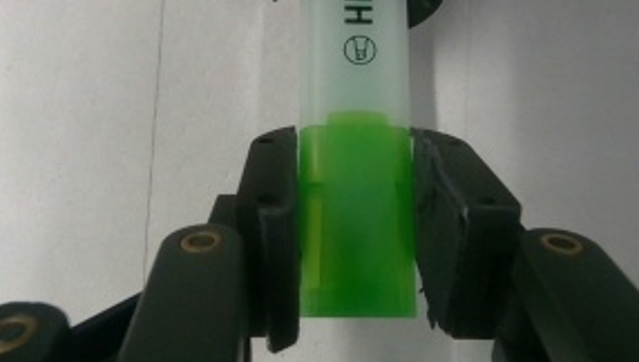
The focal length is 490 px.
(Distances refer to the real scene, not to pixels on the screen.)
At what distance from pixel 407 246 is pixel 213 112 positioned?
3.20 inches

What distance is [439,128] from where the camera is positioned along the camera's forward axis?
0.135 m

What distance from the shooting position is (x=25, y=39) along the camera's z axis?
0.536ft

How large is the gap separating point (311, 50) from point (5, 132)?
11.9cm

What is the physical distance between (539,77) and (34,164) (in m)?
0.155

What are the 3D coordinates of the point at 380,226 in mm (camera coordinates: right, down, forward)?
(11, 9, 89)

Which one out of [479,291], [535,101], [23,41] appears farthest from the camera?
[23,41]

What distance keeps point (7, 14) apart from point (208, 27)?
72 mm

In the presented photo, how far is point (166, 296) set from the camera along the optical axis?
6.5 cm

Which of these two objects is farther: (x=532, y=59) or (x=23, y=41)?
(x=23, y=41)

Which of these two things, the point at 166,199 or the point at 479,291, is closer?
the point at 479,291

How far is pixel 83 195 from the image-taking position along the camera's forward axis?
5.98 inches

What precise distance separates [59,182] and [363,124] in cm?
11.2

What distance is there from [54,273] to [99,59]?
0.069m

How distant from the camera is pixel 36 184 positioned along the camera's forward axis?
0.155 m

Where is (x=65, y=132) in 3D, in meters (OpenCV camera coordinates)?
(-0.081, -0.015, 0.156)

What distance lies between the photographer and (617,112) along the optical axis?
128 mm

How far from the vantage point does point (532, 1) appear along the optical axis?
0.136 meters

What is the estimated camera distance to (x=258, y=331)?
0.081m

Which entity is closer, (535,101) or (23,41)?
(535,101)

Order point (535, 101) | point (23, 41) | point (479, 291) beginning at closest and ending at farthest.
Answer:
point (479, 291)
point (535, 101)
point (23, 41)

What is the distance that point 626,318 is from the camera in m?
0.061

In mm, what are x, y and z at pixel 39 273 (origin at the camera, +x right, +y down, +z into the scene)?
(-88, 29, 151)
